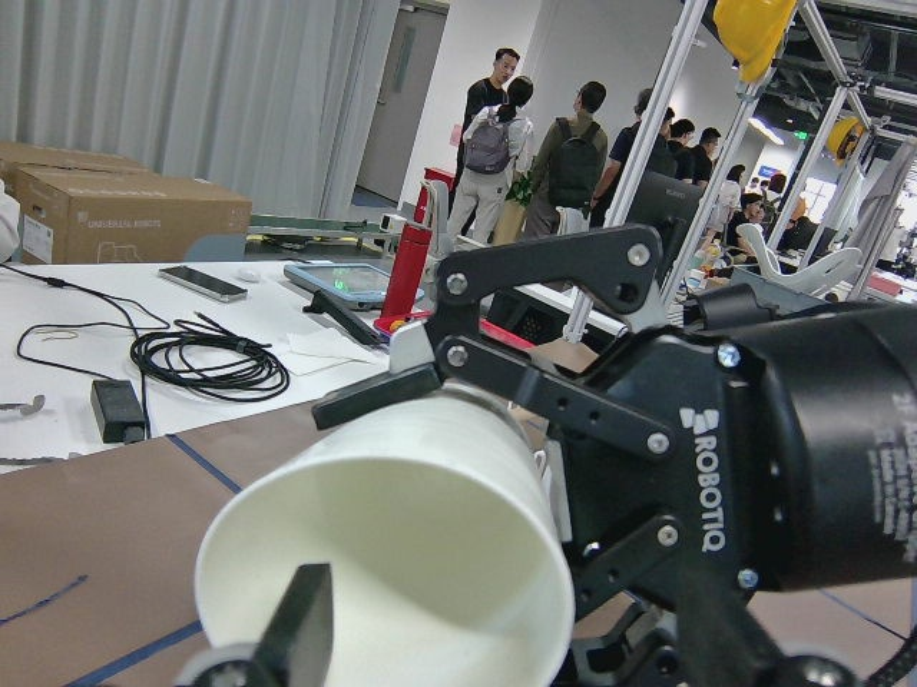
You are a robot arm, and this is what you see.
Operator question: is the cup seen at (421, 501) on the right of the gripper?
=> no
